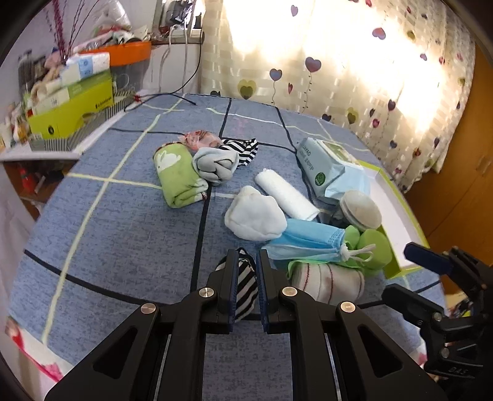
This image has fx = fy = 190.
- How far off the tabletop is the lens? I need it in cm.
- 18.9 cm
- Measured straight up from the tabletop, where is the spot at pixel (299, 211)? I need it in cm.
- 1.6 cm
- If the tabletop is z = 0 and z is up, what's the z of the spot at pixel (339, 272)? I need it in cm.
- 4.5 cm
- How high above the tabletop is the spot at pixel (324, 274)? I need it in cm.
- 4.2 cm
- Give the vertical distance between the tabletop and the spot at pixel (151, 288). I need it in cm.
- 0.0 cm
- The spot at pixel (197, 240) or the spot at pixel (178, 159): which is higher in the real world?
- the spot at pixel (178, 159)
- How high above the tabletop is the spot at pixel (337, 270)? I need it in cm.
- 4.5 cm
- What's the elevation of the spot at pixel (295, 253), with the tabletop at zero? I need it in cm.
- 3.6 cm
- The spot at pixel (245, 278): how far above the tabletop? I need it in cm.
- 2.9 cm
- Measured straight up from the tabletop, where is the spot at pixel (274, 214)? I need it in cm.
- 4.8 cm
